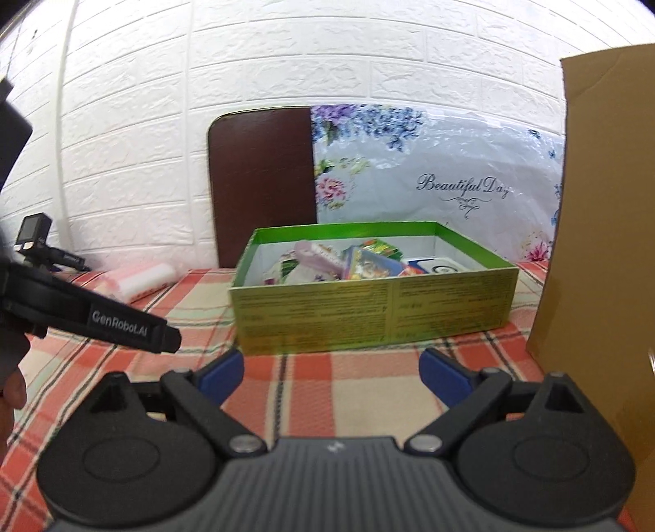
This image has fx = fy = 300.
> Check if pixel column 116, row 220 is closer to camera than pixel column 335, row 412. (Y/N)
N
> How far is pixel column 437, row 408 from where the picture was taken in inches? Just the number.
8
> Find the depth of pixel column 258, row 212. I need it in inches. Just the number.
18
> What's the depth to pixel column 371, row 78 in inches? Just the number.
15
